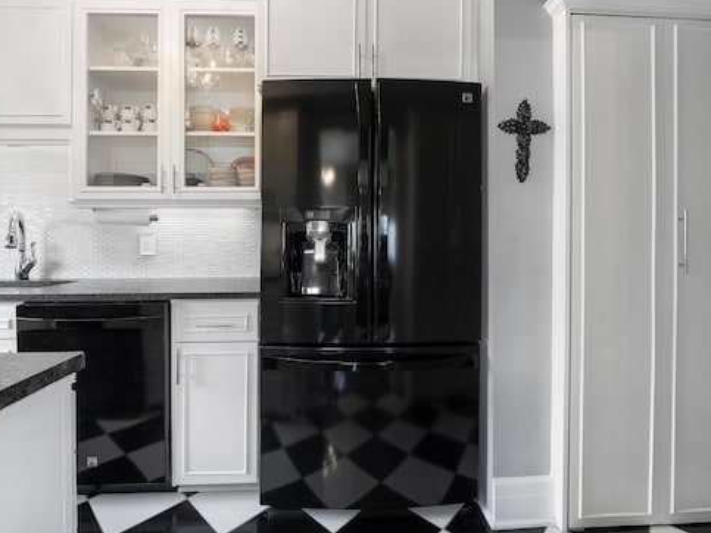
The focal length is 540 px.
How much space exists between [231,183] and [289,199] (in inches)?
22.1

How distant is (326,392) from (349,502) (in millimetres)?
455

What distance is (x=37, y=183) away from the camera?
9.32 feet

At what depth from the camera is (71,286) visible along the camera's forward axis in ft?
8.28

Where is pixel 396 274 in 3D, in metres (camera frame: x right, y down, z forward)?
(0.17, 0.03, 2.17)

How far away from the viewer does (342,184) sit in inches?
84.8

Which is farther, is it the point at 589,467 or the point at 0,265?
the point at 0,265

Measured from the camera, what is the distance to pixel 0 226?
2845 millimetres

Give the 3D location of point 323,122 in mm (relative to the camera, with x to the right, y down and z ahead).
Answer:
(-130, -579, 2146)

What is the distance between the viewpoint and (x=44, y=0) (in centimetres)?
250

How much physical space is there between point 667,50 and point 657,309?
1022 millimetres

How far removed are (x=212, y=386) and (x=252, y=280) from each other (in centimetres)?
60

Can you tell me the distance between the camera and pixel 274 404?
2.19 m

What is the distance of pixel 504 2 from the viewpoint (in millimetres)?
2156

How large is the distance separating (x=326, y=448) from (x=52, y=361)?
51.0 inches

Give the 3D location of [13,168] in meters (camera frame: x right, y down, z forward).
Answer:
(-1.79, -0.52, 2.82)

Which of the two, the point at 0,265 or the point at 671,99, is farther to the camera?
the point at 0,265

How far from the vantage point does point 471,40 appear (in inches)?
90.5

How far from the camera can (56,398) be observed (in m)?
1.11

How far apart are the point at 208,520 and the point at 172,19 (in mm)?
2238
